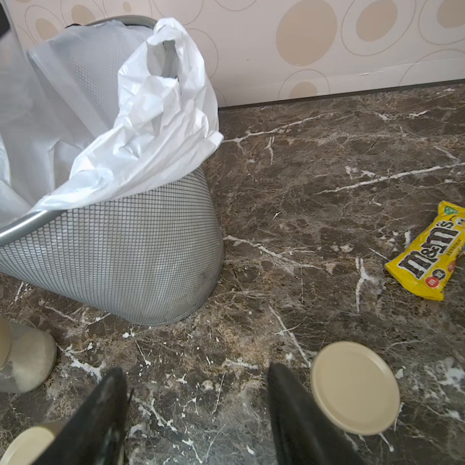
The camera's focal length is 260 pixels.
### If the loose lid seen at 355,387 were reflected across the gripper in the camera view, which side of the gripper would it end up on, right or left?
Left.

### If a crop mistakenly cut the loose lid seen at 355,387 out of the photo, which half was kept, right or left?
Left.

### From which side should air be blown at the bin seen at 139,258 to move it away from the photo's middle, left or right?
Right.

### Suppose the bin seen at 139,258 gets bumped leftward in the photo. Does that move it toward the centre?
No.

